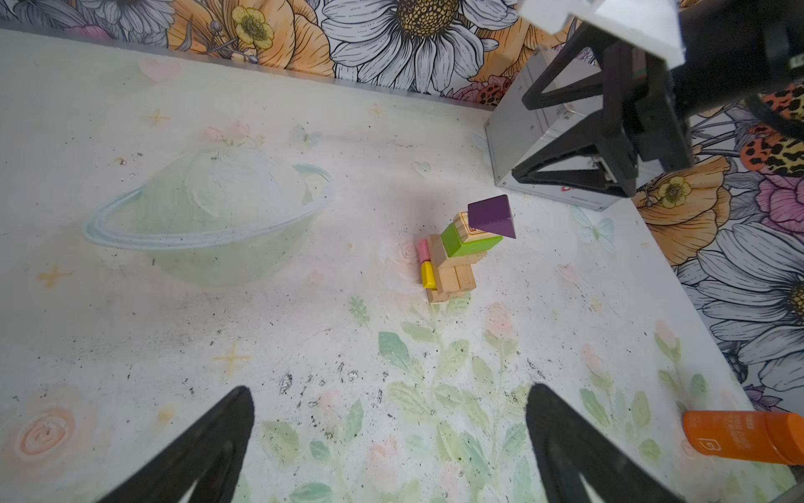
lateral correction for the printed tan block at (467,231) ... Right.
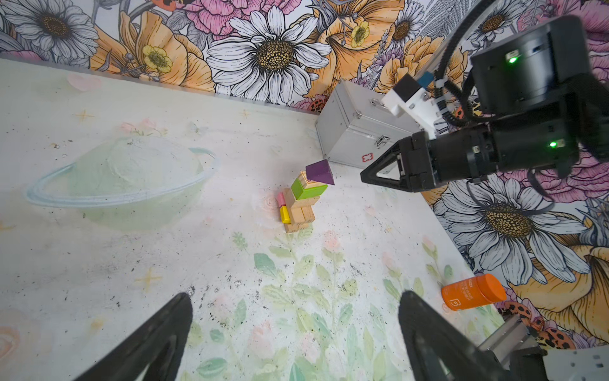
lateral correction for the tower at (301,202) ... Right.
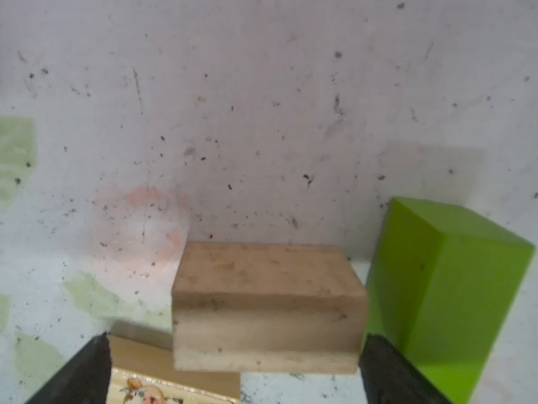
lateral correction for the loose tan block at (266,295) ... Right.
